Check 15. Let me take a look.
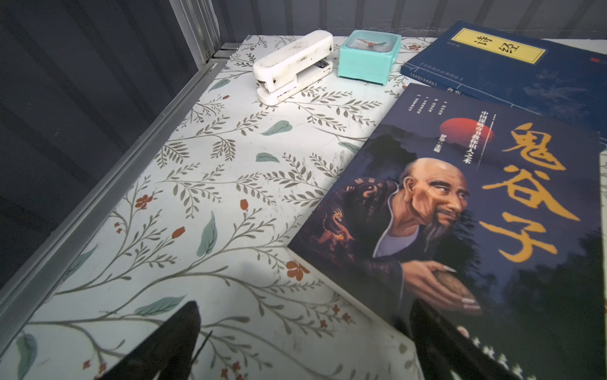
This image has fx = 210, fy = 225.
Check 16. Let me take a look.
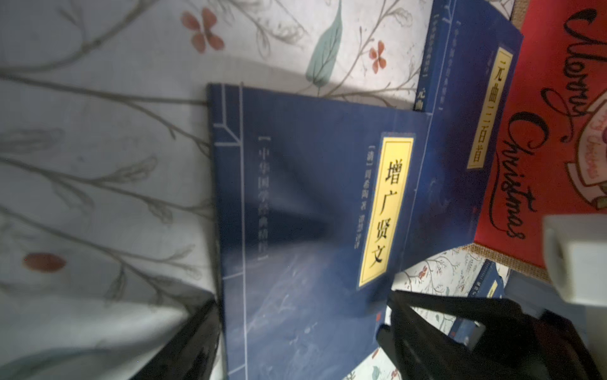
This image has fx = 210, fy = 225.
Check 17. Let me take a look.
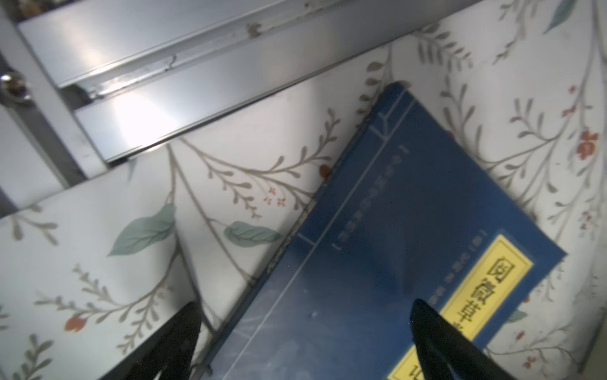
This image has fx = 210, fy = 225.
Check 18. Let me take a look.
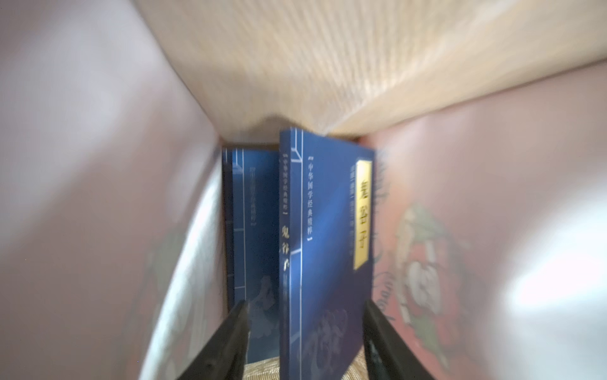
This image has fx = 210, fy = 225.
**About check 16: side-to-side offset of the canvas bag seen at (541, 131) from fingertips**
right: 20.7cm

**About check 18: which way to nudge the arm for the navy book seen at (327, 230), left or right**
right

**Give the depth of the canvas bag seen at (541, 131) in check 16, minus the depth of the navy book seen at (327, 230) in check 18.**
4.2cm

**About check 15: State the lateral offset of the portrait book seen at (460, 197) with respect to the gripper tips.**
right: 10.5cm

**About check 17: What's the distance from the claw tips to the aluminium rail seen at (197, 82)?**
9.8cm

